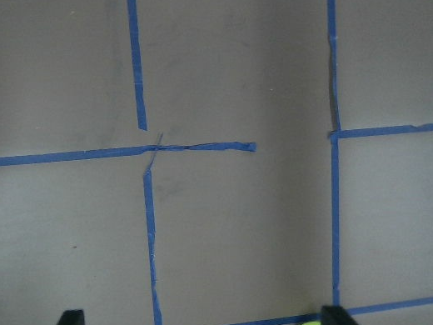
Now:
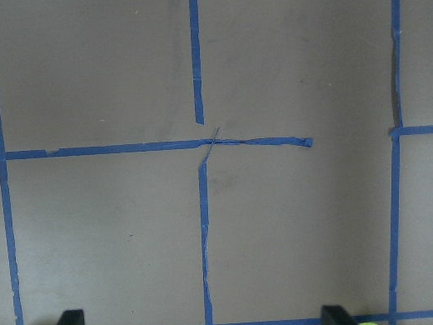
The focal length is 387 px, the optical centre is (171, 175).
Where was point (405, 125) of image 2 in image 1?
[343, 128]
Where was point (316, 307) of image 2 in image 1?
[264, 309]
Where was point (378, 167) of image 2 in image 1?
[319, 170]
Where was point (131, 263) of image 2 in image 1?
[76, 276]
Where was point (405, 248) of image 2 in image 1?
[346, 247]
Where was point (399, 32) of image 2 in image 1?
[335, 38]
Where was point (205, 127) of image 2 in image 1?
[148, 133]
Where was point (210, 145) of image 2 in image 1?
[154, 151]
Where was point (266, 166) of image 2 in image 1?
[211, 171]
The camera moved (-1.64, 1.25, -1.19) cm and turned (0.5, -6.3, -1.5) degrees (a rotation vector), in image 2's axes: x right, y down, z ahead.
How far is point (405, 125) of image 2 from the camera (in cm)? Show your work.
In image 1: (343, 128)
Lens distortion: small
Corrected for the turn = (343, 128) rotated by (-0.5, 6.3, 1.5) degrees = (398, 134)
Disparity in y = 134 - 125 = 9 px, too small to triangulate
Depth by eye ~ 47.2 cm
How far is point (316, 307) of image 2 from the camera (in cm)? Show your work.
In image 1: (264, 309)
Lens distortion: small
Corrected for the turn = (264, 309) rotated by (-0.5, 6.3, 1.5) degrees = (307, 320)
Disparity in y = 320 - 307 = 13 px
Pixels from centre = 320 - 175 = 145 px
Depth = (focal length * move down - pixels from centre * move ahead) / disparity = (387 * 1.25 - 145 * (-1.19)) / 13 = (483.75 - (-172.55)) / 13 = 656.3 / 13 = 50.5 cm
